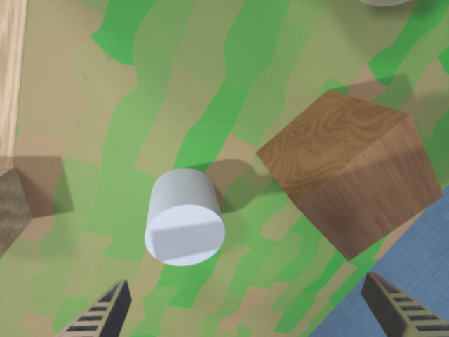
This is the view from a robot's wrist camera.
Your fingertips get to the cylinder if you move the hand 0.029 meters to the left, 0.022 meters up and 0.021 meters forward.
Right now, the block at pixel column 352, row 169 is 0.068 meters from the gripper tips.
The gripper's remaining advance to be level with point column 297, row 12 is 0.063 meters.
